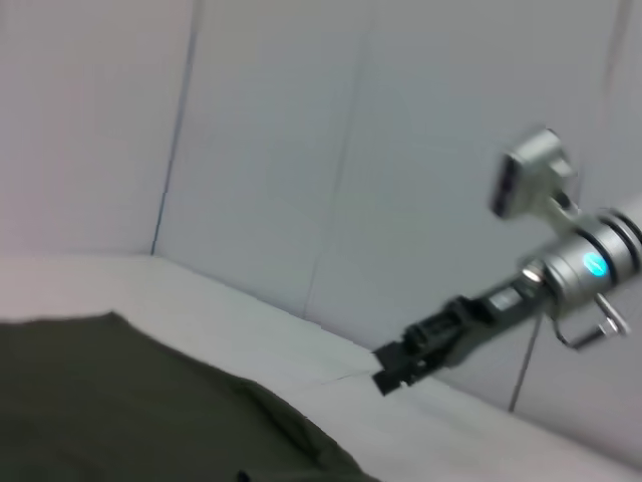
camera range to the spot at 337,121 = 103.7 centimeters
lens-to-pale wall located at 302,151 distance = 107.8 centimeters
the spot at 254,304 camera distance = 108.9 centimeters
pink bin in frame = False
